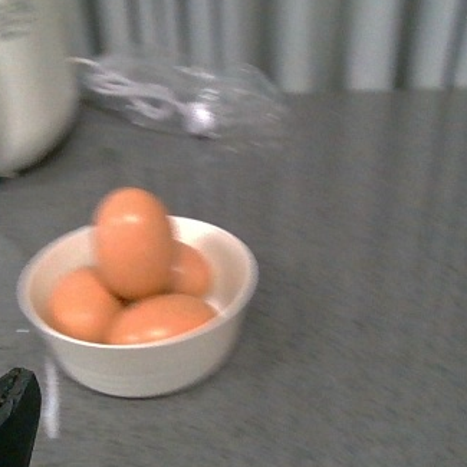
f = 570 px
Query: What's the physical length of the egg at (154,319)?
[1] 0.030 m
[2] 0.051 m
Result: 2
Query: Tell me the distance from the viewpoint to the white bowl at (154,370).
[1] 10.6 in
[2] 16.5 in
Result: 1
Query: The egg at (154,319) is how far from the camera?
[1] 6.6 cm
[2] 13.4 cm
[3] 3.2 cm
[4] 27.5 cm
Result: 4
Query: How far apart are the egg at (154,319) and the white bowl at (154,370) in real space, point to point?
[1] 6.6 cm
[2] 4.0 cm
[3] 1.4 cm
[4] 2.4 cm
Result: 4
